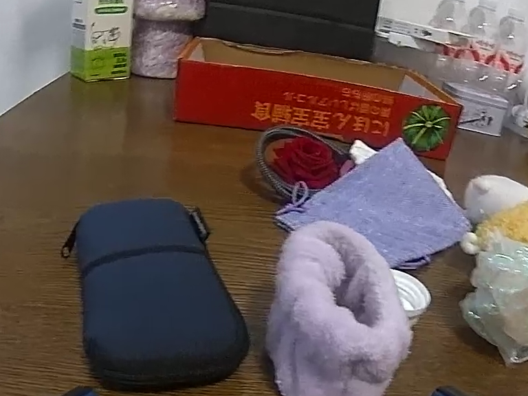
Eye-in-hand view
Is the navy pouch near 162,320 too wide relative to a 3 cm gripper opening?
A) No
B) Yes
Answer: B
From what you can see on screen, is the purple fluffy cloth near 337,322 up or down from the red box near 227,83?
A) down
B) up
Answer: A
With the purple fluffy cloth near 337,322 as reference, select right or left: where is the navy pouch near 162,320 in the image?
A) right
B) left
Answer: B
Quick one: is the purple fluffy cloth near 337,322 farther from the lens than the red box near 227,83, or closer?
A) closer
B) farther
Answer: A
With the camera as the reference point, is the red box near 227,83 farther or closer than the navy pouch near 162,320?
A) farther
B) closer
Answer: A
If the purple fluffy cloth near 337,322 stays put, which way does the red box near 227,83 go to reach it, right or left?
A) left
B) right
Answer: B
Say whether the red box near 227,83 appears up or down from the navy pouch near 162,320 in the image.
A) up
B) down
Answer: A
